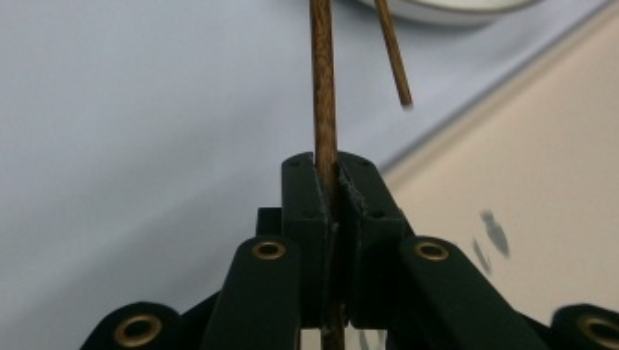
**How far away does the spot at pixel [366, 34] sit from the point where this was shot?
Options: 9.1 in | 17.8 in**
9.1 in

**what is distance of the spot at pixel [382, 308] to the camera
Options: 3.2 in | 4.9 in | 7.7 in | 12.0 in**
3.2 in

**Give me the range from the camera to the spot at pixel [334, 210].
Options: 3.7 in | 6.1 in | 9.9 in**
3.7 in

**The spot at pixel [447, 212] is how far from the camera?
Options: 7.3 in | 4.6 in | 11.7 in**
7.3 in

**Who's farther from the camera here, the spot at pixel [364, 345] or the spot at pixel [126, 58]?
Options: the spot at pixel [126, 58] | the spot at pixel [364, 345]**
the spot at pixel [126, 58]

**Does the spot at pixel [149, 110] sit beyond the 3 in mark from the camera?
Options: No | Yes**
Yes

